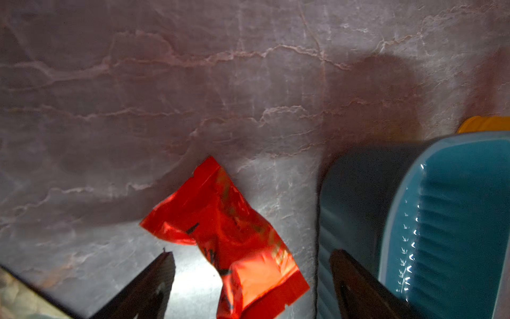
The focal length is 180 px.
[request] Along the approach axis only, how far from the fingertips to the red packet near (206, 215)? (Unit: centimeters) Round it. Leave out the unit.
[reply] 1
[request] Which one, up or down in the camera frame, makes the tool point straight at the red packet near (206, 215)?
[reply] up
